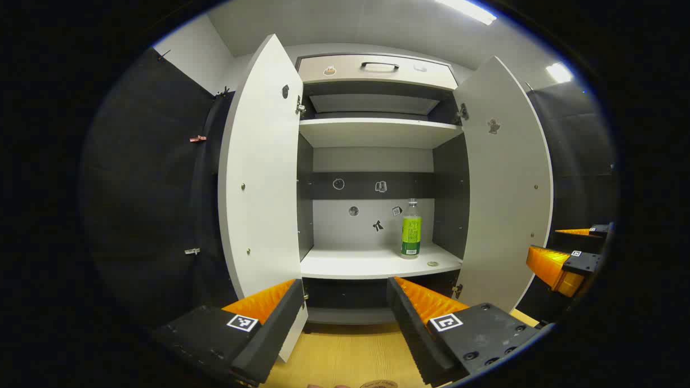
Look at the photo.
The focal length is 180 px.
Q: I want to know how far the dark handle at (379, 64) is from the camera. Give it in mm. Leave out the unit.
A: 410
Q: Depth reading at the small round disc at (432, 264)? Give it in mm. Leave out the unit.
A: 453
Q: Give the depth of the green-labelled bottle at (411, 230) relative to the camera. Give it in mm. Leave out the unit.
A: 518
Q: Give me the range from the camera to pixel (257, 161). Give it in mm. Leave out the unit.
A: 239
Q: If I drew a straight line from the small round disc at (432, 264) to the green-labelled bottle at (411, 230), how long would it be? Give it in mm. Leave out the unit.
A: 140
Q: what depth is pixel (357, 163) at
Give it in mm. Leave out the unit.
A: 686
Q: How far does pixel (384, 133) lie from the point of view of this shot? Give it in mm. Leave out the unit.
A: 528
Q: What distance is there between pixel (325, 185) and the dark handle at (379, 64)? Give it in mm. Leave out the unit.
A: 531
